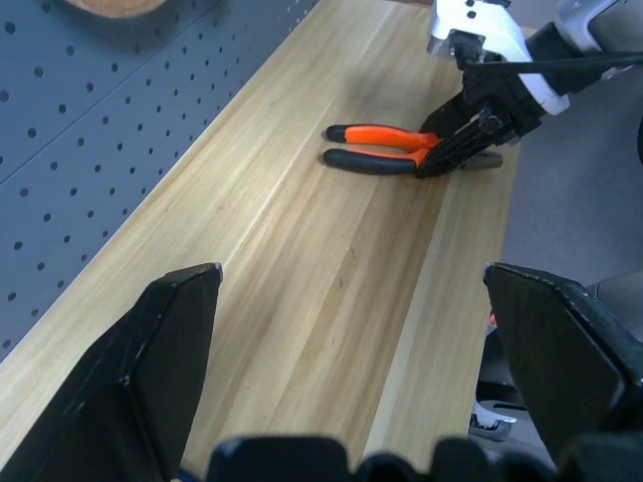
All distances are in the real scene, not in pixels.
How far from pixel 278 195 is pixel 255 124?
93mm

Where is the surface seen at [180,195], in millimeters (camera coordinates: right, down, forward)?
(-118, -42, 332)

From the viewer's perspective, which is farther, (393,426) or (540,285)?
(393,426)

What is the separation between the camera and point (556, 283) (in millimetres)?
79

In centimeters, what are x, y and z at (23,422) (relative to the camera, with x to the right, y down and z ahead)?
(-17.7, 10.5, 23.4)

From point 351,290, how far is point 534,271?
0.651 feet

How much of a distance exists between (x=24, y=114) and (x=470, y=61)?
0.263m

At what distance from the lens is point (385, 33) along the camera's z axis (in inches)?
18.77

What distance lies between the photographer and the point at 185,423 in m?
0.078

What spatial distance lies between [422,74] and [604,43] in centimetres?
21.8

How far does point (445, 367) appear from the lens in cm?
25.6

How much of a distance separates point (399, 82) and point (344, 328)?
28.5 cm

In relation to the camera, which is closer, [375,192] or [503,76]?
[503,76]

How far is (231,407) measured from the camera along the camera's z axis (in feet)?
0.791

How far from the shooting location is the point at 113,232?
308 mm

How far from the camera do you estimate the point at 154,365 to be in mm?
67

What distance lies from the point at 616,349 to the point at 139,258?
29.8 cm

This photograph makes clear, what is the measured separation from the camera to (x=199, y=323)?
0.289 ft

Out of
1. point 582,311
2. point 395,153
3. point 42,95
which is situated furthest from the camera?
point 395,153

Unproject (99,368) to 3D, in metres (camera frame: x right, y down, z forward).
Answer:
(-0.035, 0.019, 0.062)

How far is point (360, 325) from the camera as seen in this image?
271mm

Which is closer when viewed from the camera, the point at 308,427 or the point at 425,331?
the point at 308,427

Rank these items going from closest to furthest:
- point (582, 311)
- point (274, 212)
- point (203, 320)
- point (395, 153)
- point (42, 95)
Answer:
1. point (582, 311)
2. point (203, 320)
3. point (42, 95)
4. point (274, 212)
5. point (395, 153)
